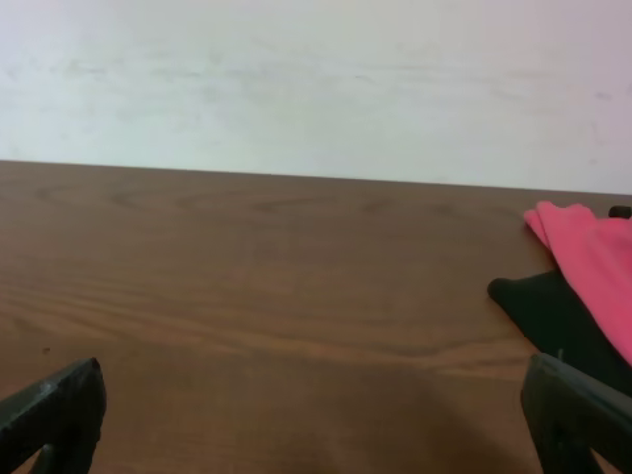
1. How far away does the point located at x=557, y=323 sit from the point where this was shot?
About 350 millimetres.
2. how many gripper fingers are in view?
Two
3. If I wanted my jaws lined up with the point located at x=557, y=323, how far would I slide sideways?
Right 203 millimetres.
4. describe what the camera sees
A mostly bare brown wooden surface against a pale wall, with pink and black fabric-like items at the right edge and dark gripper fingers in the bottom corners.
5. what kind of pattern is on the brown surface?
It has a wood grain pattern running mostly sideways.
